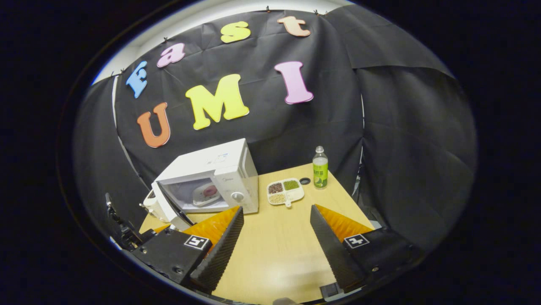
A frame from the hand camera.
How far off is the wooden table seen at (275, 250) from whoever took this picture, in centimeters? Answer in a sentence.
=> From the lens, the wooden table seen at (275, 250) is about 32.5 centimeters away.
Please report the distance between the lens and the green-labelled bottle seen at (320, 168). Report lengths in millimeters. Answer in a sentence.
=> The camera sees the green-labelled bottle seen at (320, 168) at a depth of 483 millimeters.
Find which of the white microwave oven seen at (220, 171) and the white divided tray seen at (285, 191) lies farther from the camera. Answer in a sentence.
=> Between the white microwave oven seen at (220, 171) and the white divided tray seen at (285, 191), the greater distance from the camera belongs to the white divided tray.
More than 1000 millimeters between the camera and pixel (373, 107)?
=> No
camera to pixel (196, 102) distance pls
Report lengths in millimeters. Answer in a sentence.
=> The camera sees pixel (196, 102) at a depth of 656 millimeters.
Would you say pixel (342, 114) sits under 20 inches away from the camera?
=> No
